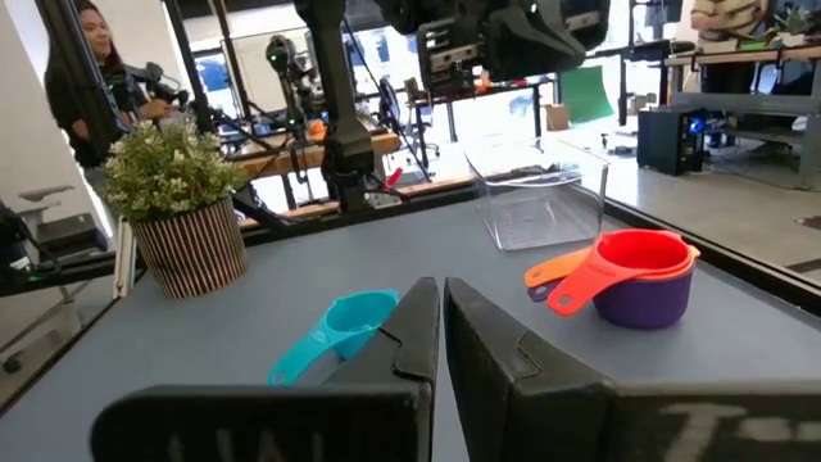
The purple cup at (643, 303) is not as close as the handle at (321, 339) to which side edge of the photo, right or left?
Left

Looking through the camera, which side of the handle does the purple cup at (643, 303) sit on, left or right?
Right

